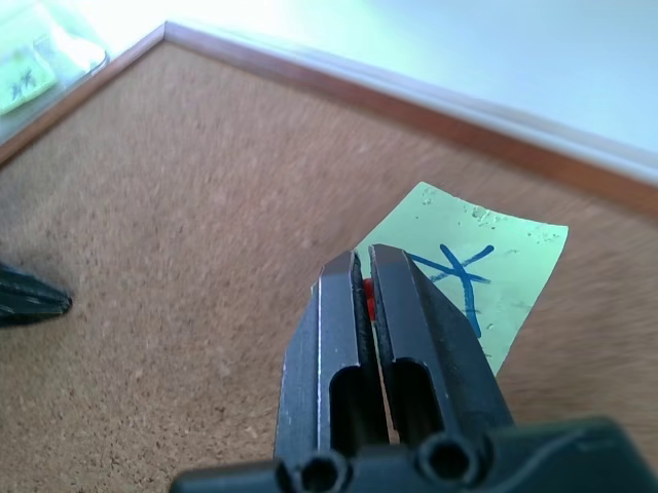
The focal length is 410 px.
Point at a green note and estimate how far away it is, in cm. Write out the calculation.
Pixel: (489, 259)
Opposite edges: (408, 194), (534, 302)
Size in pixels = sqrt((534 - 408)^2 + (302 - 194)^2) = 166 px
True size: about 7.0 cm
Depth = focal length * true size / size in pixels = 410 * 7.0 / 166 = 17.3 cm
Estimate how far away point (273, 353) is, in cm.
15.8
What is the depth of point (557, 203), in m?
0.176
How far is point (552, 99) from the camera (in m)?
0.216
